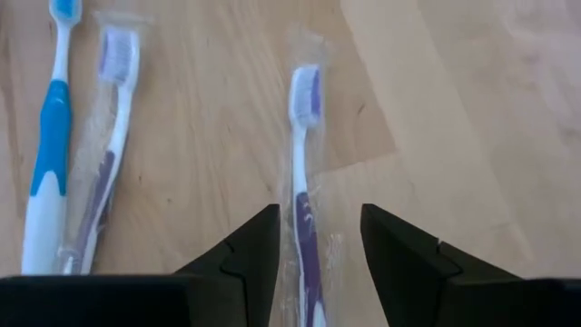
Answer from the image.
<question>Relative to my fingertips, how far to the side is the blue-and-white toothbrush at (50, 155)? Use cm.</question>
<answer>13.0 to the left</answer>
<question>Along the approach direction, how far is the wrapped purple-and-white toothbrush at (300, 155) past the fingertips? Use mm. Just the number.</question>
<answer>49</answer>
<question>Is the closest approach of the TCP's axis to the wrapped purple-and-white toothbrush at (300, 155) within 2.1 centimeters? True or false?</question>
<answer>true</answer>
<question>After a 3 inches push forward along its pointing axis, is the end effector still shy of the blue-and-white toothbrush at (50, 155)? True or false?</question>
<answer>false</answer>
